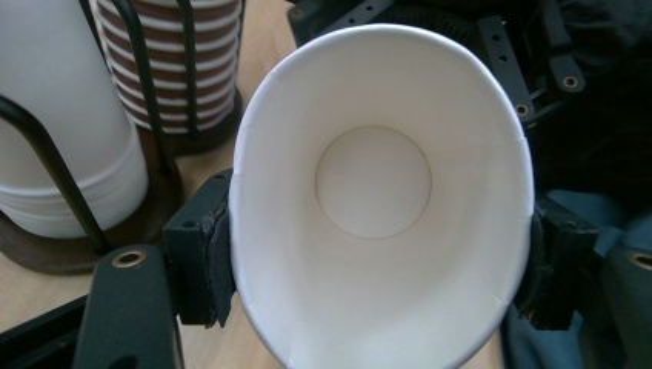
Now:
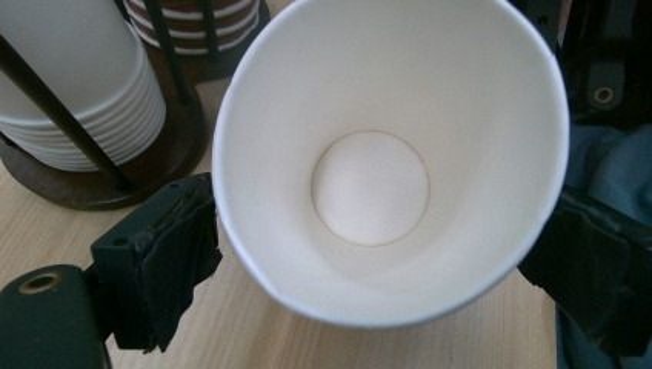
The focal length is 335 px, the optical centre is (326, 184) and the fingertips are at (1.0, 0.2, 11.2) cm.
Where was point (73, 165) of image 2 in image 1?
[58, 232]
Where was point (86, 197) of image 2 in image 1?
[66, 261]
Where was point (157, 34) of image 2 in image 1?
[149, 116]
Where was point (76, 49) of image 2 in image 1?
[84, 131]
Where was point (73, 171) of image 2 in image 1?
[55, 238]
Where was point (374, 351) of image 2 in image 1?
out of view
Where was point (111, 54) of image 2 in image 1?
[111, 135]
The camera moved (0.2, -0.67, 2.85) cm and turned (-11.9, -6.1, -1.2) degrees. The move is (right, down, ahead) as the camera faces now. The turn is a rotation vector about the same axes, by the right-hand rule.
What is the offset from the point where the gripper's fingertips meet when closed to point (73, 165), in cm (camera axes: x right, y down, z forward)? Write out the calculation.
Same point in image 1: (58, 232)
Lens distortion: small
Without the rotation = (58, 232) rotated by (11.9, 6.1, 1.2) degrees = (113, 156)
Shift in x = 113 - 73 = 40 px
Pixels from centre = 113 - 326 = -213 px
Depth = (focal length × move right - pixels from centre × move ahead) / shift = (335 × 0.2 - (-213) × 2.85) / 40 = (67 - (-607.05)) / 40 = 674.05 / 40 = 16.9 cm
Right of the camera = (x - centre x) × depth / focal length = (73 - 326) × 16.9 / 335 = -12.8 cm
Down from the camera = (y - centre y) × depth / focal length = (165 - 184) × 16.9 / 335 = -1.0 cm
Offset = (right, down, depth) - fingertips = (-12.8, -1.0, 16.9) - (1.0, 0.2, 11.2) = (-13.8, -1.2, 5.7) cm
Between the fingers? no
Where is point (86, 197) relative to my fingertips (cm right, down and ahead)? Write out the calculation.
Same point in image 1: (66, 261)
Lens distortion: small
Without the rotation = (66, 261) rotated by (11.9, 6.1, 1.2) degrees = (123, 183)
Shift in x = 123 - 86 = 37 px
Pixels from centre = 123 - 326 = -203 px
Depth = (focal length × move right - pixels from centre × move ahead) / shift = (335 × 0.2 - (-203) × 2.85) / 37 = (67 - (-578.55)) / 37 = 645.55 / 37 = 17.4 cm
Right of the camera = (x - centre x) × depth / focal length = (86 - 326) × 17.4 / 335 = -12.5 cm
Down from the camera = (y - centre y) × depth / focal length = (197 - 184) × 17.4 / 335 = 0.7 cm
Offset = (right, down, depth) - fingertips = (-12.5, 0.7, 17.4) - (1.0, 0.2, 11.2) = (-13.5, 0.5, 6.2) cm
Between the fingers? no
